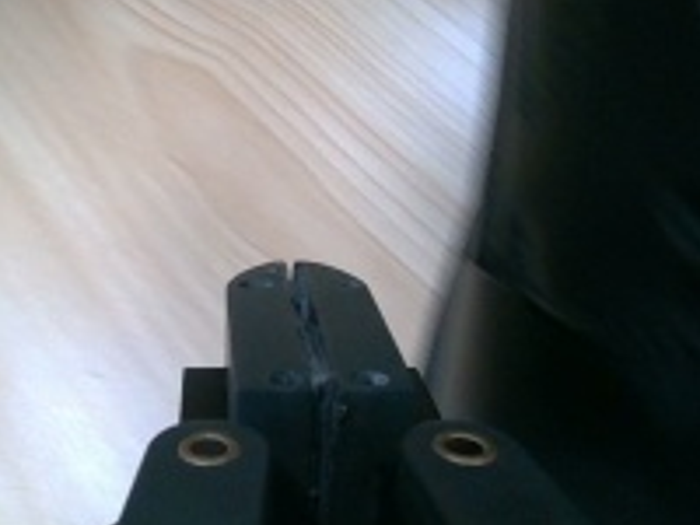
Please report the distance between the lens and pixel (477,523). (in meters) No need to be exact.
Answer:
approx. 0.06 meters
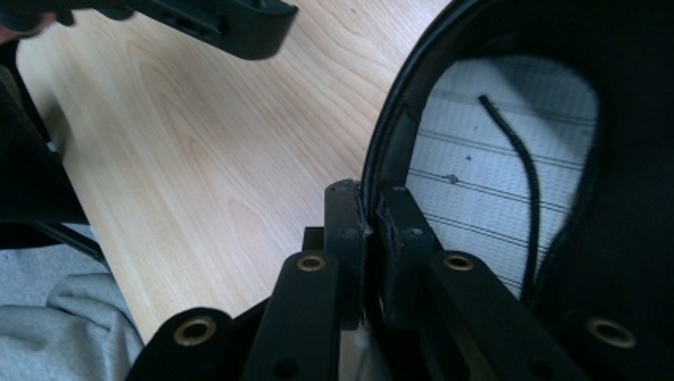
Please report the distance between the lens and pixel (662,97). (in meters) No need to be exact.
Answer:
approx. 0.11 meters
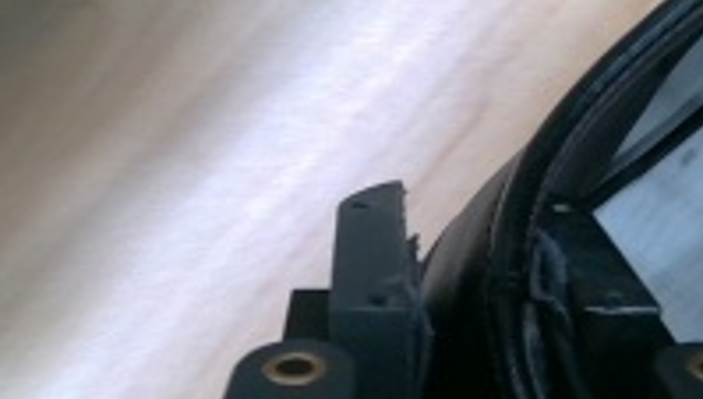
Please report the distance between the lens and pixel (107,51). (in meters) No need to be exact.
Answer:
approx. 0.20 meters
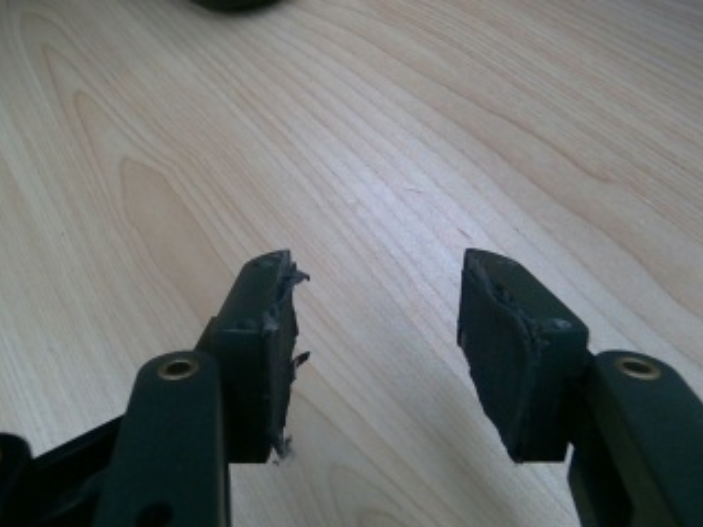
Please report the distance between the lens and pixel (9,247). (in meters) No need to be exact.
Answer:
approx. 0.20 meters
